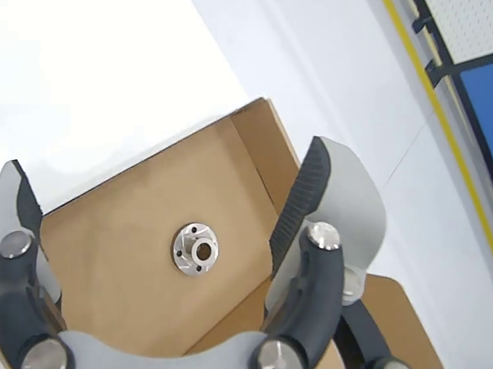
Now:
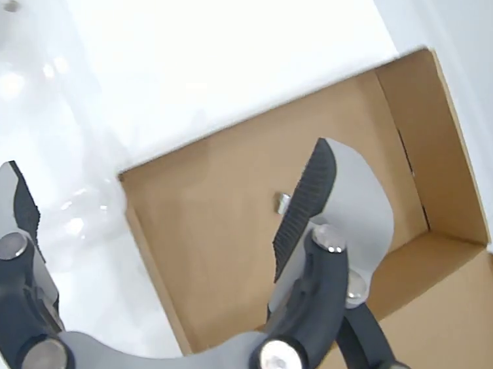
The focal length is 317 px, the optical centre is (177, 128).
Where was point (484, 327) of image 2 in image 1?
hidden
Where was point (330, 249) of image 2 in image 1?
on the gripper
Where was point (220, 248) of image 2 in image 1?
[93, 319]
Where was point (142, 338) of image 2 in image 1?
out of view
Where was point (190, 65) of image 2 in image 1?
[46, 130]
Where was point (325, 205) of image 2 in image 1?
on the gripper
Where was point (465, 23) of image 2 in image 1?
[323, 53]
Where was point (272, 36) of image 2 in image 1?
[132, 94]
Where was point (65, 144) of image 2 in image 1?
out of view
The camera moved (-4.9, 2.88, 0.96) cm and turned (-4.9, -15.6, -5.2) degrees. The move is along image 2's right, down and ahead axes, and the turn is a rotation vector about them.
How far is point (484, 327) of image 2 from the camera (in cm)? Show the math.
Same point in image 1: hidden, so can't triangulate
Estimated depth ≈ 25.4 cm
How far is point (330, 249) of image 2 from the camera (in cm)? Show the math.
Same point in image 1: it moves with the camera, so can't triangulate
Estimated depth ≈ 7.4 cm
